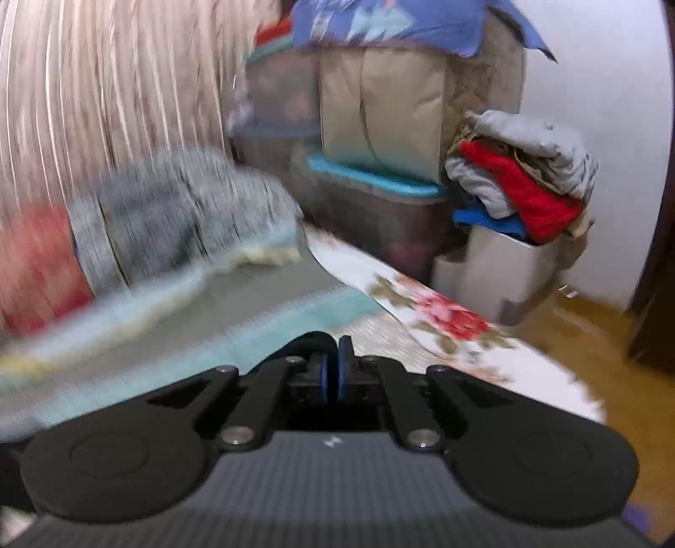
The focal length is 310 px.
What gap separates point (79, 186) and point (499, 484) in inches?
52.16

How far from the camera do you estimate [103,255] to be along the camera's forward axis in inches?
18.42

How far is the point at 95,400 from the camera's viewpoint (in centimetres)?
31.1

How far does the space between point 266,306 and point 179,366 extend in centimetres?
17.2

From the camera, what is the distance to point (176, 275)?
0.543 m

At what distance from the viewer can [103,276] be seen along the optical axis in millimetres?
465

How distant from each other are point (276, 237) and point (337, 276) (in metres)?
0.153

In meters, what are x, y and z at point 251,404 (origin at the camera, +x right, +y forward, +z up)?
(-0.018, 0.067, -0.031)

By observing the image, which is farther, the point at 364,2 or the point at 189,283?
the point at 189,283

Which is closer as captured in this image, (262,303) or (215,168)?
(262,303)

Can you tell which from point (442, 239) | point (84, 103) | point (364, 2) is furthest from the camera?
point (84, 103)

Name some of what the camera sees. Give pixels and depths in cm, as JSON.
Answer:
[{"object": "grey laundry bin", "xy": [502, 269], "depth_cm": 47.1}]

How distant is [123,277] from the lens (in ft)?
1.602

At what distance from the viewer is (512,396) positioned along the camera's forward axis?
6.6 centimetres

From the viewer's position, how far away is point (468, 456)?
0.047 meters

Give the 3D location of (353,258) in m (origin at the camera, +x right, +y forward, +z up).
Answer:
(0.043, 0.569, 0.023)

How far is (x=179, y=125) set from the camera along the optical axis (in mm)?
981

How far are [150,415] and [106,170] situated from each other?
1.235m
